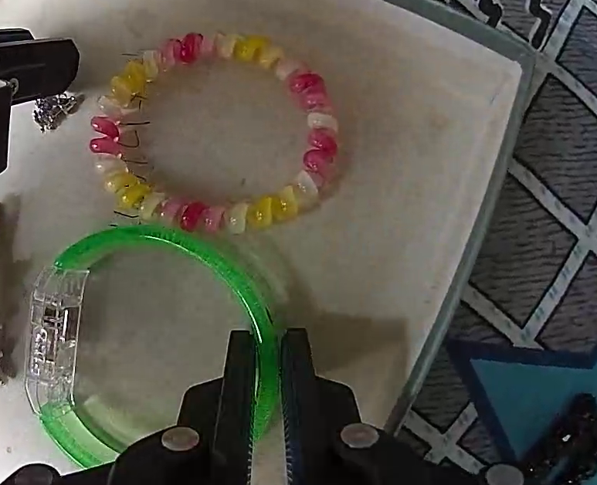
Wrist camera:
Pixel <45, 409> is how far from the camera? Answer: Its depth is about 128 millimeters.
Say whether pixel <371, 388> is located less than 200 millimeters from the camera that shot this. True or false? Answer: true
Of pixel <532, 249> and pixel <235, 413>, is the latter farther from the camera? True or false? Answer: false
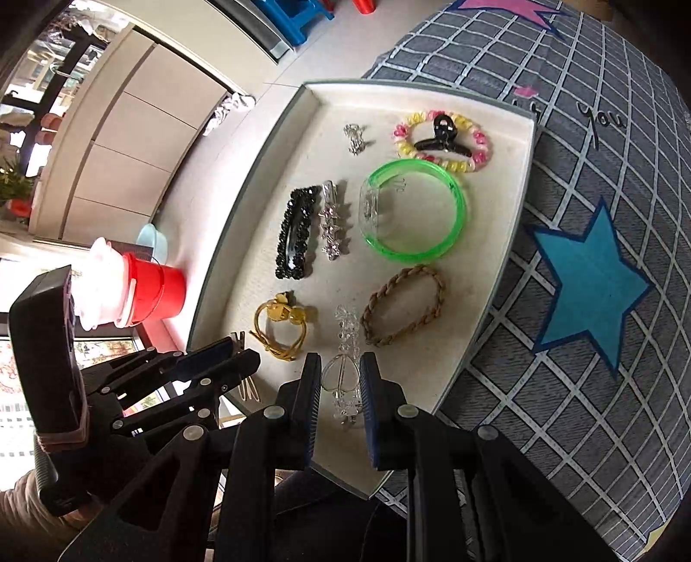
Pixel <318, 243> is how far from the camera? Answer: Its depth is about 209 millimeters.
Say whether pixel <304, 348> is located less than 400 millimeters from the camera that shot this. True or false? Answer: true
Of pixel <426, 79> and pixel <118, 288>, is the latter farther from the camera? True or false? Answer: true
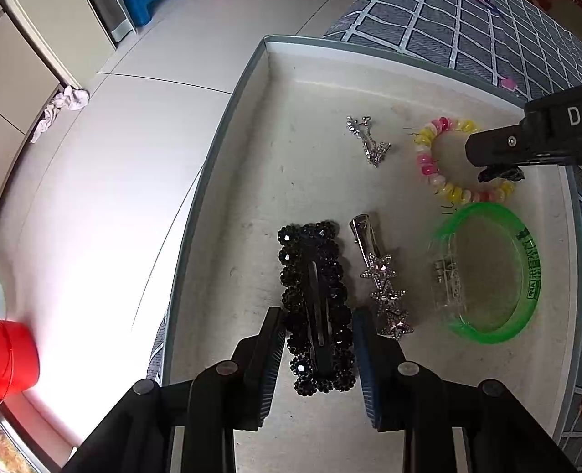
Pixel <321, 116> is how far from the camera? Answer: Its depth is about 155 millimeters.
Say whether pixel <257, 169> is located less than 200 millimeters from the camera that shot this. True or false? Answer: true
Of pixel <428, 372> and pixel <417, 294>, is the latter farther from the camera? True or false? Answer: true
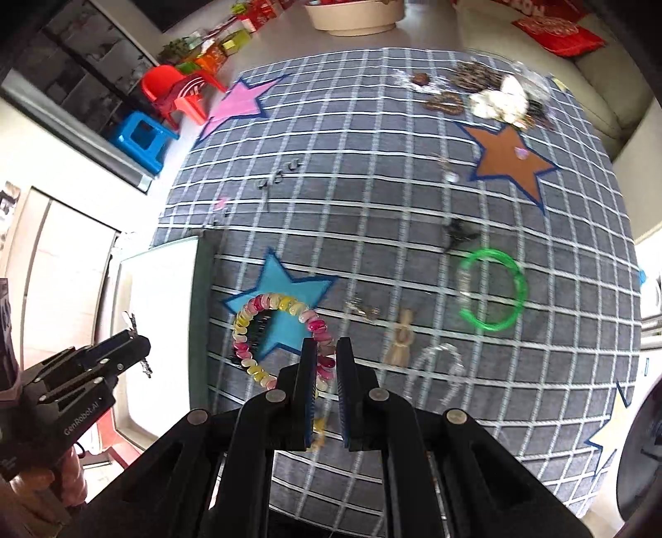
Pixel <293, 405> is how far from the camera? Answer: Its depth is about 72 millimeters.
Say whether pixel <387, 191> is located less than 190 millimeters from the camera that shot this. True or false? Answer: false
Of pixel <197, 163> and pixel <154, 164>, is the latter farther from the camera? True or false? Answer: true
